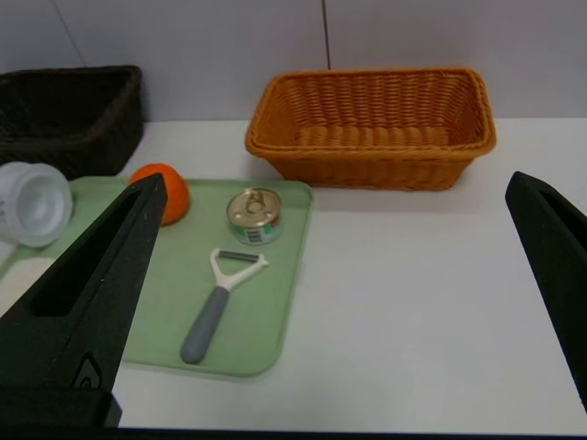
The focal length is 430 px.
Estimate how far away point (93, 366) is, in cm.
8.1
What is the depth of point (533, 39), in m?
0.56
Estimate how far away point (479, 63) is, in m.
0.60
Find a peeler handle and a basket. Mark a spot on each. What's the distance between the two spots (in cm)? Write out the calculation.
Peeler handle: pixel (196, 343), depth ≈ 41.5 cm
Basket: pixel (387, 128), depth ≈ 65.6 cm
Gap across the image ≈ 34.4 cm
Depth gap = 65.6 - 41.5 = 24.1 cm
Distance = sqrt(gap across the image^2 + depth gap^2) = sqrt(34.4^2 + 24.1^2) = 42.0 cm
